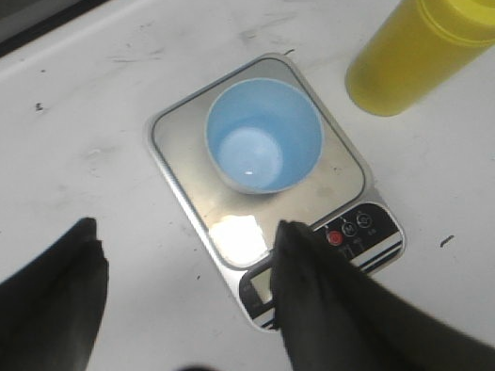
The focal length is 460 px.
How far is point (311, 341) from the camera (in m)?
0.095
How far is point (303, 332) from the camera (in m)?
0.100
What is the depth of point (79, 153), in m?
0.412
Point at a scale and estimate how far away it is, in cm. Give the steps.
Pixel: (337, 200)
Edge pixels: (197, 232), (351, 144)
Size in the image = √((351 − 197)² + (232 − 144)²) = 177 px
Physical size ≈ 14.3 cm
Distance = focal length × physical size ÷ size in the image = 460 × 14.3 ÷ 177 = 37.2 cm
